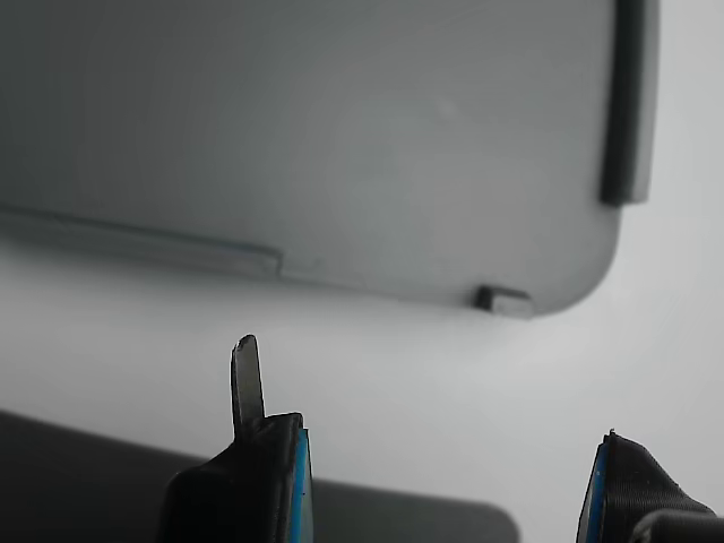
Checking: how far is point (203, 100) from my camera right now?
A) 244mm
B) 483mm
A
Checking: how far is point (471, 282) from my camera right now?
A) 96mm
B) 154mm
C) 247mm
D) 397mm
C
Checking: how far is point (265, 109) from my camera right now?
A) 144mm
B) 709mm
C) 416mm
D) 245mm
D
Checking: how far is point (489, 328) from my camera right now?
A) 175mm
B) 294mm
B
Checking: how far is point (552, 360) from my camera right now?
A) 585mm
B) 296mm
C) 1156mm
B
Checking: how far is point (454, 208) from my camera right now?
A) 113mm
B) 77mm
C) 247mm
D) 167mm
C
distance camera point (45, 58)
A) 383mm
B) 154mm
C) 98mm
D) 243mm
D
